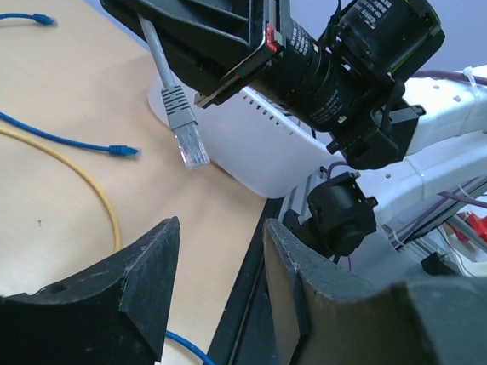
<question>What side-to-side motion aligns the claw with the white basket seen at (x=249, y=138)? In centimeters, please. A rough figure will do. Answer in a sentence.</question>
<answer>The horizontal offset in the image from the tool tip to the white basket seen at (x=249, y=138) is 3 centimeters to the right.</answer>
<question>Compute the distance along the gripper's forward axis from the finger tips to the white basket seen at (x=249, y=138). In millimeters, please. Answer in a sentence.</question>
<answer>In the pointing direction, the distance still to close between the jaws and the white basket seen at (x=249, y=138) is 288 millimeters.</answer>
